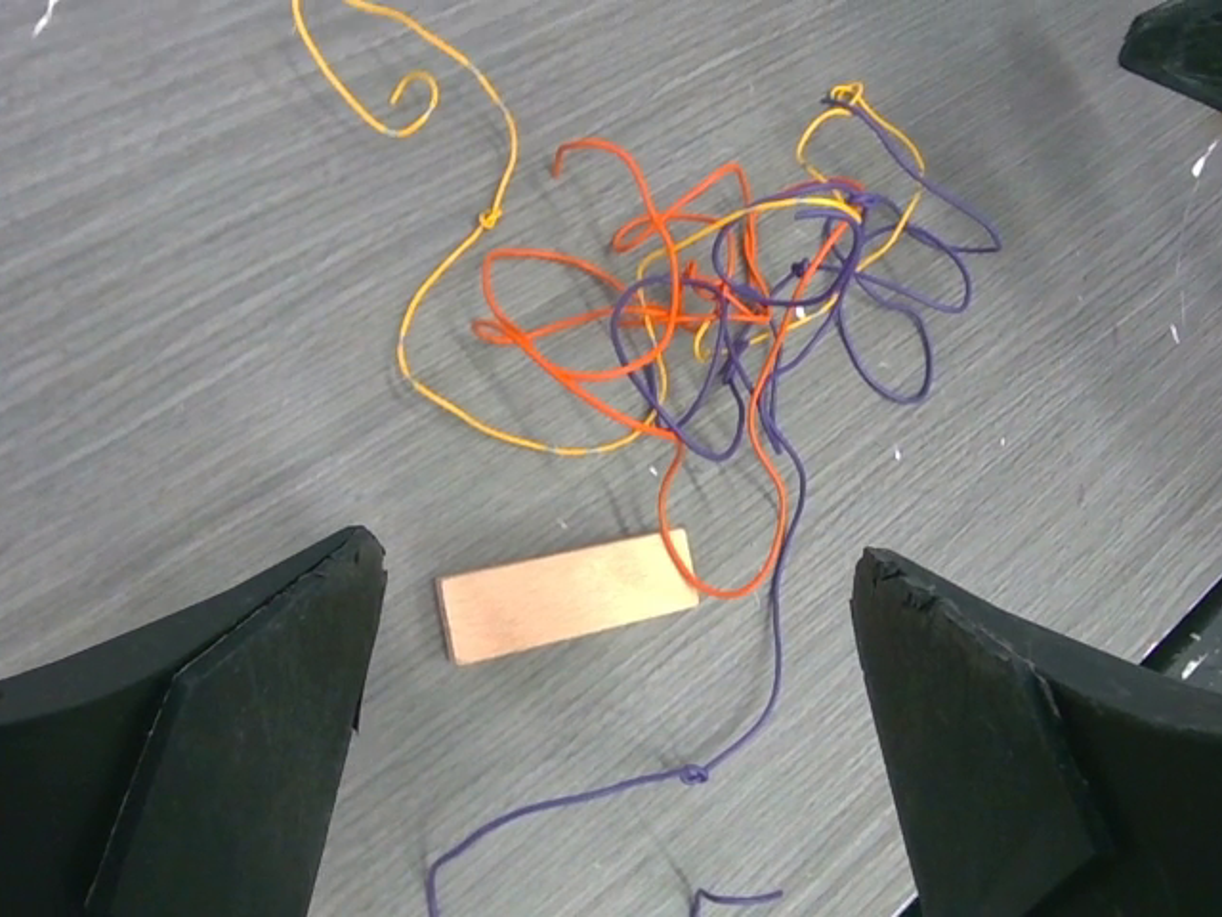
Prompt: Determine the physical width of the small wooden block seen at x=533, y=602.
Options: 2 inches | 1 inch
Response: 1 inch

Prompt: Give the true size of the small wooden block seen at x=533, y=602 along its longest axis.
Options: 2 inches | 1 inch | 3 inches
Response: 3 inches

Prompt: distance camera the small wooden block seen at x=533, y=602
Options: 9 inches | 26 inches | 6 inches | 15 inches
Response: 9 inches

